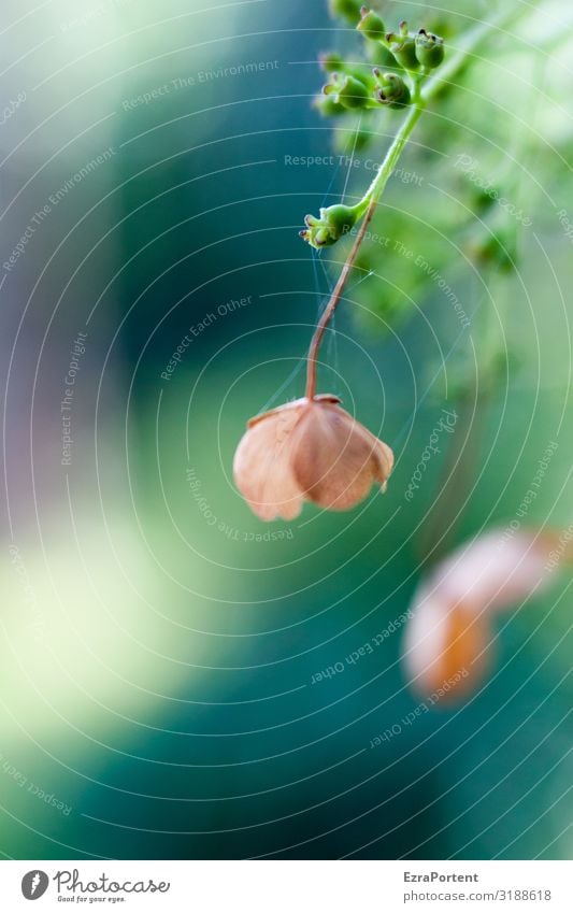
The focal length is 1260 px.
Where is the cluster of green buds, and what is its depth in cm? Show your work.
Position in the image: (403, 42)
Opposite edges: (360, 20), (441, 61)
Span in the image = sqrt((441 - 360)^2 + (61 - 20)^2) = 91 px
True span ≈ 1.1 cm
Distance from the camera = focal length * true span / span in the image = 1260 * 1.1 / 91 = 15.2 cm
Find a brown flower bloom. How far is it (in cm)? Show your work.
Position in the image: (308, 459)
Opposite edges: (233, 468), (390, 450)
Span in the image = sqrt((390 - 233)^2 + (468 - 450)^2) = 158 px
True span ≈ 1.9 cm
Distance from the camera = focal length * true span / span in the image = 1260 * 1.9 / 158 = 15.2 cm
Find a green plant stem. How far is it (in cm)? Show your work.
Position in the image: (390, 161)
Opposite edges: (306, 394), (506, 10)
Span in the image = sqrt((506 - 306)^2 + (394 - 10)^2) = 433 px
True span ≈ 5.3 cm
Distance from the camera = focal length * true span / span in the image = 1260 * 5.3 / 433 = 15.4 cm
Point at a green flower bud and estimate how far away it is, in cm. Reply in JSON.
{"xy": [329, 225], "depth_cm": 14.1}
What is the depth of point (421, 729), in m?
0.217
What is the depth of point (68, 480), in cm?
21.4
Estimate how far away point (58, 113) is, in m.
0.206
